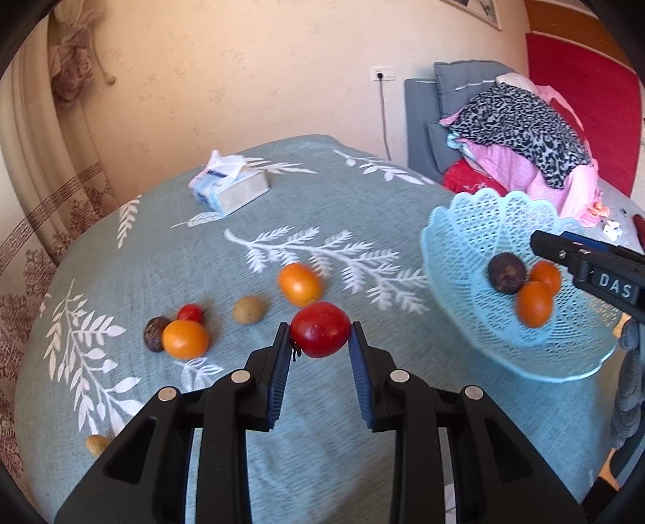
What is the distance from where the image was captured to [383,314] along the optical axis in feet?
0.68

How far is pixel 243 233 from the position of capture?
32.2cm

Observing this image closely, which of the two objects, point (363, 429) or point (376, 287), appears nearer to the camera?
point (363, 429)

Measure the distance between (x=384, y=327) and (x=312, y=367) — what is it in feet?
0.22

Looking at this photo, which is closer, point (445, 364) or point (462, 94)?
point (445, 364)

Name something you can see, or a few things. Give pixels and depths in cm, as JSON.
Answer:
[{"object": "dark fruit", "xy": [155, 334], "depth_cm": 19.6}, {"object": "tan fruit", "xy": [249, 309], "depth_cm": 21.0}, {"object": "teal leaf-print cloth", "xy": [282, 209], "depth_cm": 35.2}, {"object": "small red fruit", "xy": [190, 312], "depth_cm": 21.3}]

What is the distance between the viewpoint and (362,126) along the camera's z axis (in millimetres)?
1260

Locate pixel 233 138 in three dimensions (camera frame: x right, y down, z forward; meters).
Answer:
(-0.406, -0.597, 1.005)

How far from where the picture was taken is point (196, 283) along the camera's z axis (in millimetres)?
269

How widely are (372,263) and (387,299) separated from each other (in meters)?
0.05

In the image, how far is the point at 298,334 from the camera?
113 mm

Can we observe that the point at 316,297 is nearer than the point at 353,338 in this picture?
No

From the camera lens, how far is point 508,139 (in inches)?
33.17

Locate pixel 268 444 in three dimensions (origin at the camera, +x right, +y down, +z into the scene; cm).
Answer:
(-3.6, 12.5, 13.9)

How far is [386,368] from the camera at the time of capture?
8.3 cm

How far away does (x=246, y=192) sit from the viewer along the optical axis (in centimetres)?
37.4

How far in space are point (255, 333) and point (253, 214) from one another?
0.658 feet

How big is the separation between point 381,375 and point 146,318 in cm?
27.7
